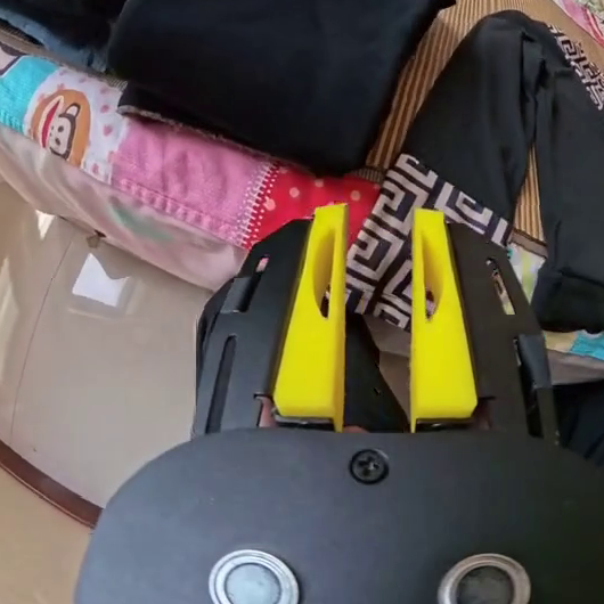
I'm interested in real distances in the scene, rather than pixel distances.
dist pixel (241, 198) to pixel (568, 308)? around 30 cm
is pixel (520, 91) further away than 50 cm from cam no
What's the depth of pixel (569, 59) in this frame? around 30 cm
Need to know if pixel (241, 198) is further from the camera than pixel (556, 347). no
Which has more distance from the camera: pixel (298, 17) or pixel (568, 308)? pixel (568, 308)
Distance of pixel (381, 490) from the lens? around 5 cm
How far do you reckon pixel (569, 59) is from pixel (556, 347)? around 49 cm
